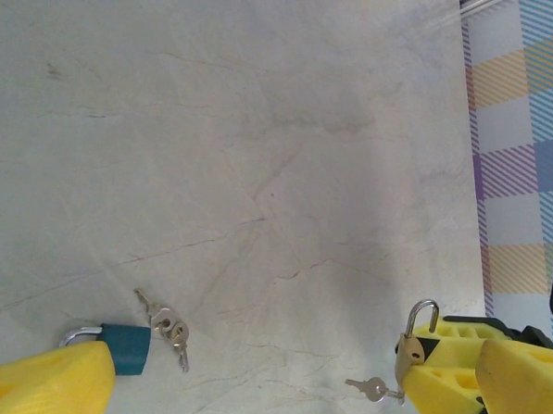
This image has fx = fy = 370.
Which way should the end effector shift to line up with the blue padlock, left or right?
Answer:
Left.
How far forward along the tool axis does the blue padlock sit relative to the gripper's fingertips in cm? No need to be exact. Don't use digits.
Answer:
Seven centimetres.
